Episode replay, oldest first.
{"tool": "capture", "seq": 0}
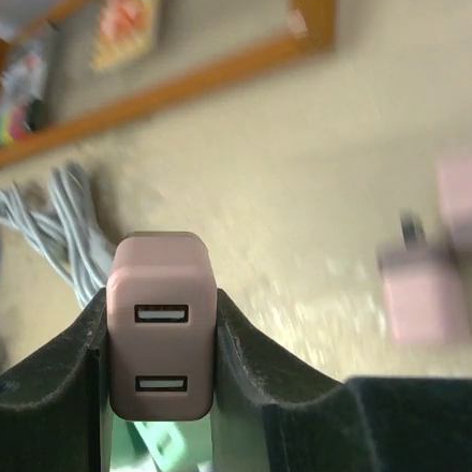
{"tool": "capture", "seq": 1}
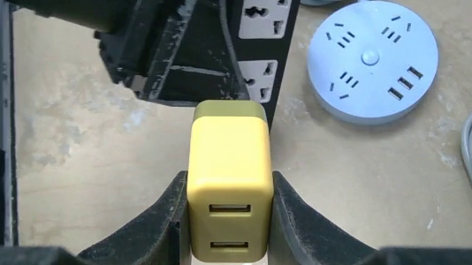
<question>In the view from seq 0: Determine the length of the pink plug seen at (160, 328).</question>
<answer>5.1 centimetres.</answer>
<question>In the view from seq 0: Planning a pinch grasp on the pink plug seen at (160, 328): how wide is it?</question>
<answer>2.5 centimetres.</answer>
